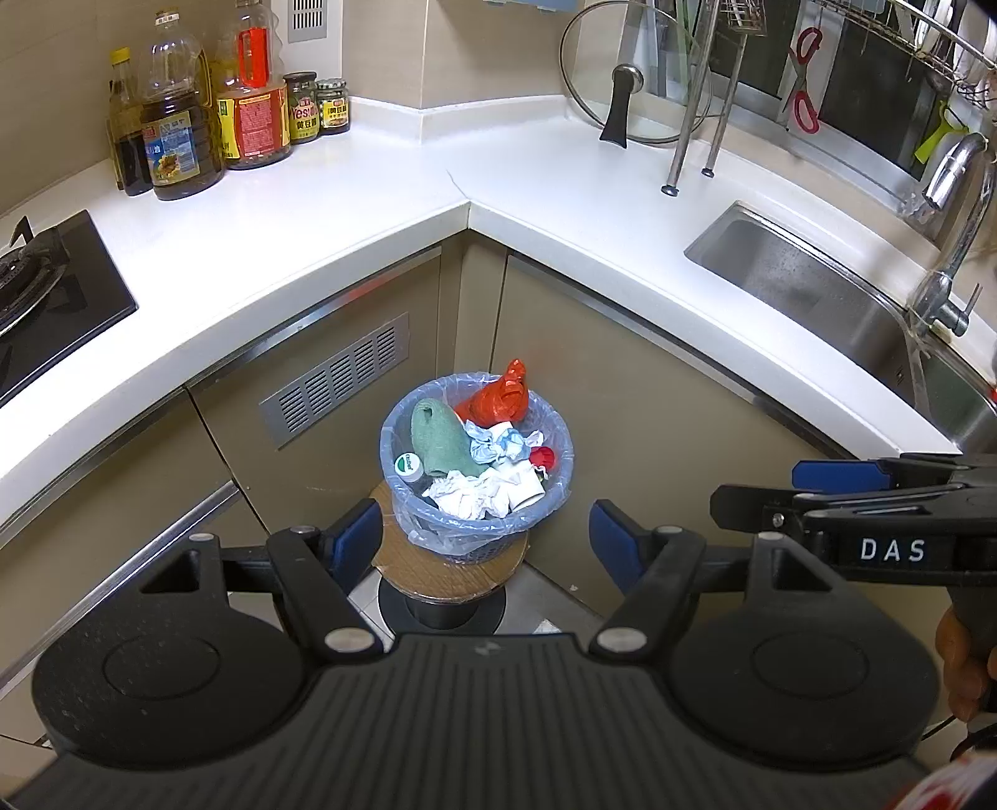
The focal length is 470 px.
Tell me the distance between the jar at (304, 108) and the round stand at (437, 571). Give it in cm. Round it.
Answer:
Just about 78cm.
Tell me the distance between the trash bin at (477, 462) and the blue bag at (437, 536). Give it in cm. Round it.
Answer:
Just about 11cm.
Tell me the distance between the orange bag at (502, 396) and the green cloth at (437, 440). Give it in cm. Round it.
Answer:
Just about 10cm.
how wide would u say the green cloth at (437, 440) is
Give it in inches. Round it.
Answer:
I'd put it at 3in.
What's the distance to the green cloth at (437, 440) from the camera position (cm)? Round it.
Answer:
It's 56cm away.
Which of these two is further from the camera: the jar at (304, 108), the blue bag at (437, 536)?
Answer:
The jar lies farther out.
